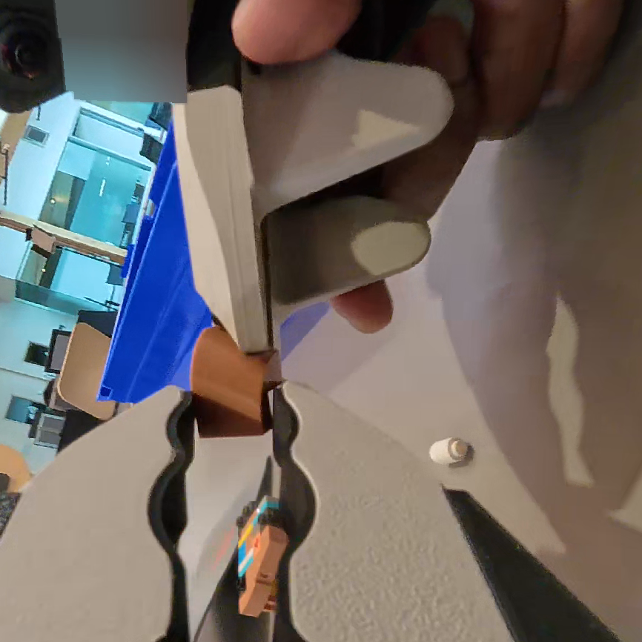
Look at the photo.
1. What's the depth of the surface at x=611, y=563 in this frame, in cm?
About 13.6 cm.
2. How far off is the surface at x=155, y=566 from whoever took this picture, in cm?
About 7.3 cm.
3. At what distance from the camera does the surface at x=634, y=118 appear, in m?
About 0.188 m.
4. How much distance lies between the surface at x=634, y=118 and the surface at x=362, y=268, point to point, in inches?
About 3.2 in.
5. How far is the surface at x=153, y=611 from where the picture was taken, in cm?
About 6.7 cm.
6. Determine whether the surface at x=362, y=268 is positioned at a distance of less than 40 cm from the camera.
Yes.
